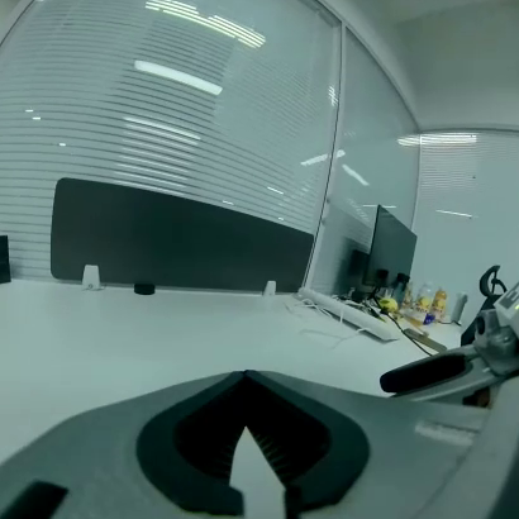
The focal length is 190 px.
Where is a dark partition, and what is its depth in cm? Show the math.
Location: (170, 238)
Edges: (176, 287), (186, 199)
Span in pixels = sqrt((186 - 176)^2 + (287 - 199)^2) = 89 px
Actual span ≈ 23.2 cm
Depth = focal length * actual span / span in pixels = 190 * 23.2 / 89 = 49.5 cm
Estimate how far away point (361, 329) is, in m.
0.485
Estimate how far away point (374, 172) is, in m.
0.824
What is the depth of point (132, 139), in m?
0.369
